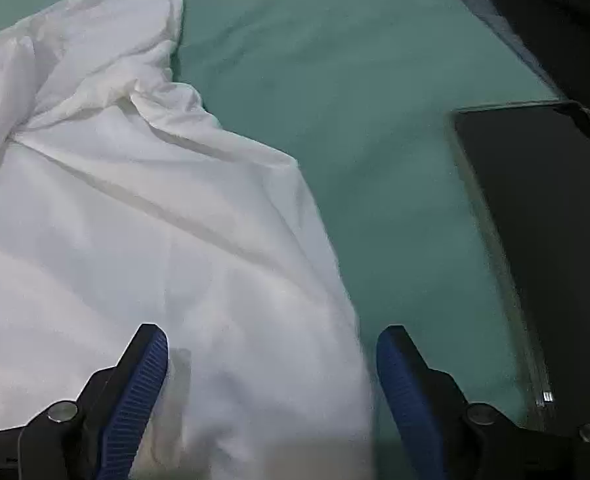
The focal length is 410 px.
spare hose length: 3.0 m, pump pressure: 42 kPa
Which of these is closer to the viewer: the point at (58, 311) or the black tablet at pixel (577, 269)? the black tablet at pixel (577, 269)
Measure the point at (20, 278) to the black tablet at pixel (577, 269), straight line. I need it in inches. approx. 8.8 inches
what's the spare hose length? 3.0 m
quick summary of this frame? A wrist camera view of a rumpled white cloth on a green surface, with a dark flat device to the right and two gripper fingers at the bottom.
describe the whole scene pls A wrinkled white cloth covers much of the left side and middle, lying on a green surface. A black, flat device with a thin pale edge is partly in view on the right, and there's something dark in the top right corner. Two black gripper fingers with ridged bluish pads reach in from the bottom corners.
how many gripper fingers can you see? Two
